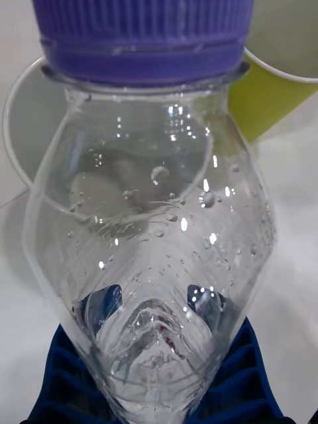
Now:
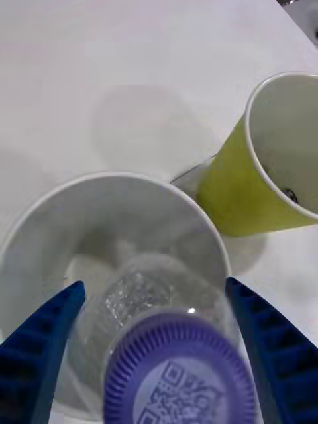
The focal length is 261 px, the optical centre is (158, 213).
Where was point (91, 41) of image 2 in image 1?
out of view
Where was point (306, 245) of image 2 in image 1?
[297, 158]
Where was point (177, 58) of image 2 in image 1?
out of view
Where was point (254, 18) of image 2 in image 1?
out of view
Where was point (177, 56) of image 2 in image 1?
out of view
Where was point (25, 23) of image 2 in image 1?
out of view
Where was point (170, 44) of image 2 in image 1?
out of view
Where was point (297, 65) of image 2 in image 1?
out of view
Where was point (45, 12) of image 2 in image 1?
out of view
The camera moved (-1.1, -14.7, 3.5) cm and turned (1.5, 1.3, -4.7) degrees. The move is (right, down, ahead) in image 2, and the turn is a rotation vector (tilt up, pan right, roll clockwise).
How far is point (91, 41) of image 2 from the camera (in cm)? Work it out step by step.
Same point in image 1: out of view, so can't triangulate
Estimated depth ≈ 56.8 cm
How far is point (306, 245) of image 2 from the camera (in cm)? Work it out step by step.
Same point in image 1: (297, 158)
Lens distortion: small
Without the rotation = (297, 158) rotated by (-1.5, -1.3, 4.7) degrees = (293, 177)
Parallax in y = 177 - 245 = -68 px
Pixels from centre = 177 - 213 = -36 px
Depth = (focal length · move down - pixels from centre · move ahead) / parallax = (261 · (-14.7) - (-36) · 3.5) / (-68) = (-3836.7 - (-126)) / (-68) = -3710.7 / (-68) = 54.6 cm
